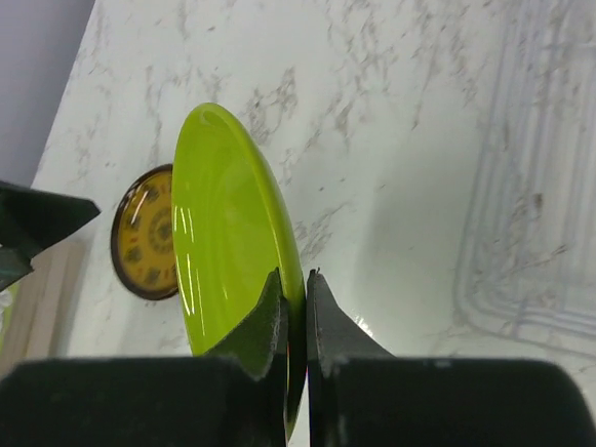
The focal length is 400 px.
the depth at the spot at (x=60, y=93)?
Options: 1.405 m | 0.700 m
0.700 m

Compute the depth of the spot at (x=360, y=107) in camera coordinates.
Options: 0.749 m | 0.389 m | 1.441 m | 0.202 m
0.389 m

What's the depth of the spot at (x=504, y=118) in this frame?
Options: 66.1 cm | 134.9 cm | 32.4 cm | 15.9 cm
32.4 cm

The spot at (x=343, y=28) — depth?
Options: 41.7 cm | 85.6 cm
41.7 cm

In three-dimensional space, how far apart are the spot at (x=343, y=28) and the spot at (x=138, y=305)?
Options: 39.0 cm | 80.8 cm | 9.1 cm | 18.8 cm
39.0 cm

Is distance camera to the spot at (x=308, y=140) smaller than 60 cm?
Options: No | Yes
Yes

